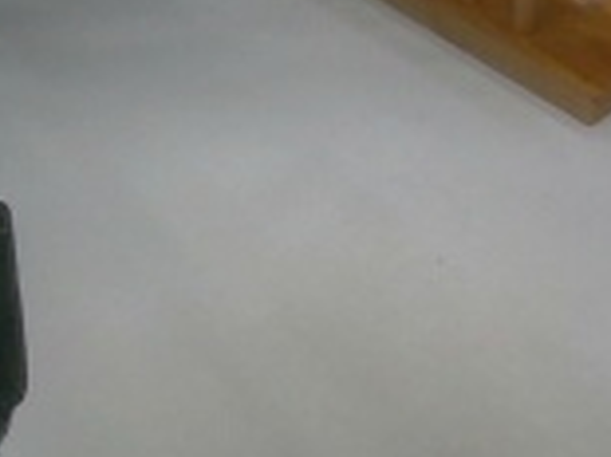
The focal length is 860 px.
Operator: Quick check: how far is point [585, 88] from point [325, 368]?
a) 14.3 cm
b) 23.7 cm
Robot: a) 14.3 cm
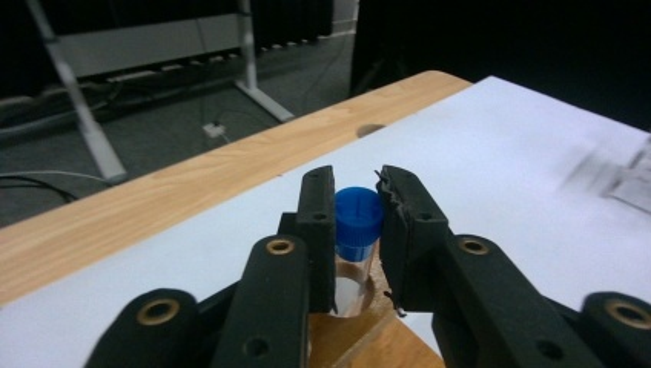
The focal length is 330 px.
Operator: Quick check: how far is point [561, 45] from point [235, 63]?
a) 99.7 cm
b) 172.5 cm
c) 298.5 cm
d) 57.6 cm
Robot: b) 172.5 cm
